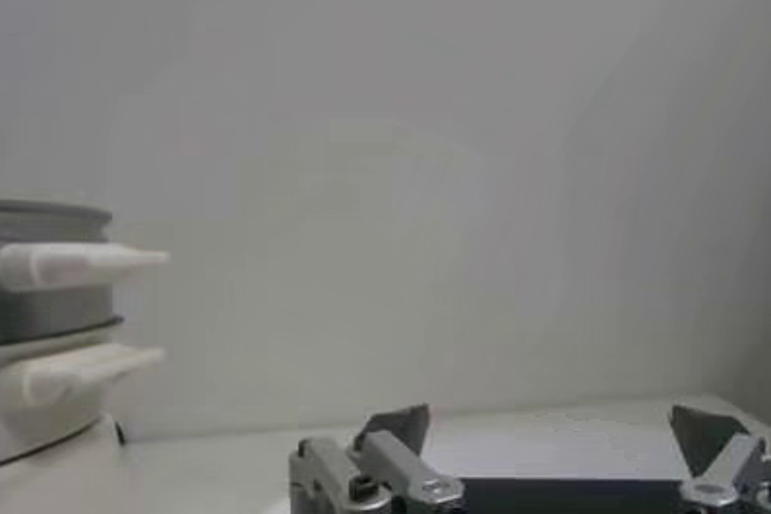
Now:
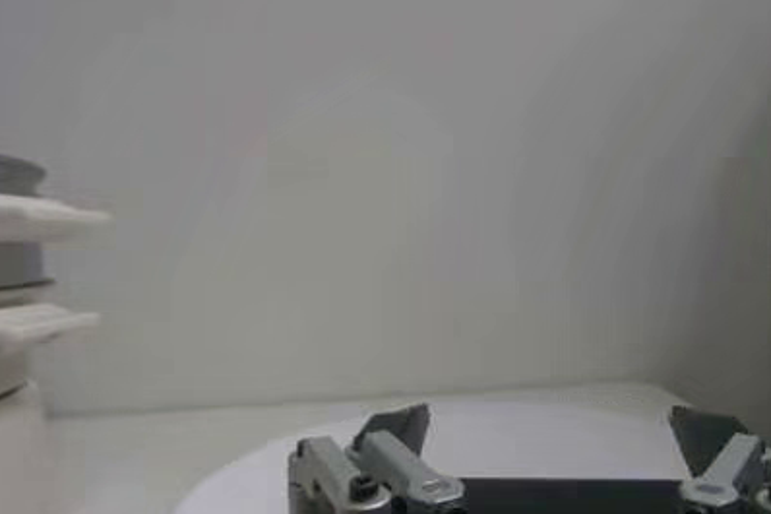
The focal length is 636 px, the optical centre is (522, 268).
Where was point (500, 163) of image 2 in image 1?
[550, 178]
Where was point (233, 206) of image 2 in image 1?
[291, 234]
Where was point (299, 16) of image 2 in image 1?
[346, 45]
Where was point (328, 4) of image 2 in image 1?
[373, 31]
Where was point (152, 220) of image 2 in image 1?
[215, 251]
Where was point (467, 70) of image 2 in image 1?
[513, 86]
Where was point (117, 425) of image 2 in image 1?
[190, 450]
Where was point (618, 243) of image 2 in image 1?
[675, 253]
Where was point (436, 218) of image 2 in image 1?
[488, 236]
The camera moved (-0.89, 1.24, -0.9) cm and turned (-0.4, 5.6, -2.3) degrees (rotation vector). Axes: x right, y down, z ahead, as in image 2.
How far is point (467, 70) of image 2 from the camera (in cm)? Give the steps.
Same point in image 1: (513, 86)
Lens distortion: small
Without the rotation = (513, 86) rotated by (0.4, -5.6, 2.3) degrees = (458, 79)
Shift in x = 458 - 467 = -9 px, too small to triangulate
Depth by eye ~ 70.3 cm
